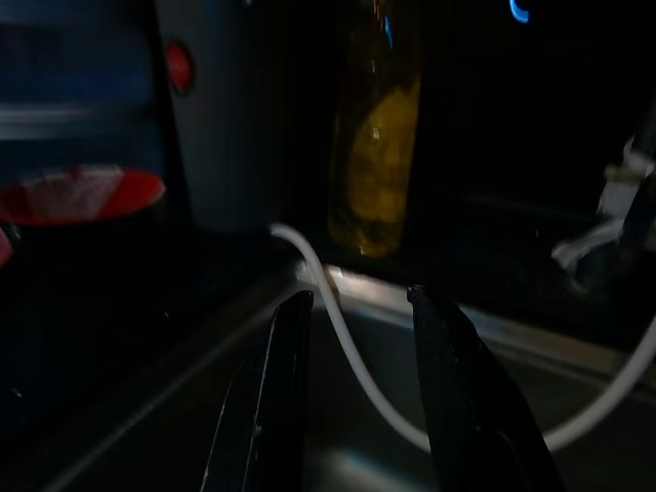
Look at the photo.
Prompt: I want the depth gap: how far behind the spot at pixel (441, 422) is the spot at pixel (568, 356)?
Response: 0.236 m.

Prompt: I want the depth gap: how far behind the spot at pixel (634, 247) is the spot at pixel (371, 400)?
Response: 0.073 m.

Prompt: I want the depth gap: how far behind the spot at pixel (451, 393) is the spot at pixel (259, 100)?
Response: 0.306 m.

Prompt: The spot at pixel (371, 400) and the spot at pixel (451, 393): distance?
Response: 0.297 m.

Prompt: What's the depth to the spot at pixel (25, 25)?
Response: 0.391 m.

